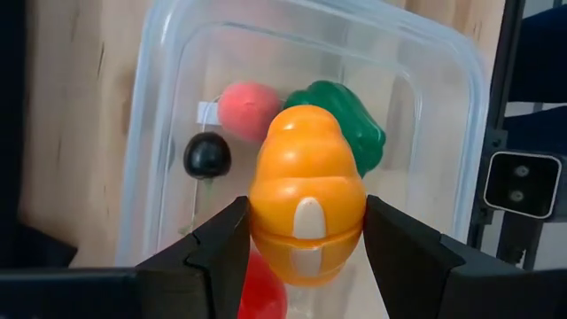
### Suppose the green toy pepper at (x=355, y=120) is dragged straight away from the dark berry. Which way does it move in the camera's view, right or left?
Right

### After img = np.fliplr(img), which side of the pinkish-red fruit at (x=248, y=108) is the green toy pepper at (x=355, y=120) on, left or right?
Left

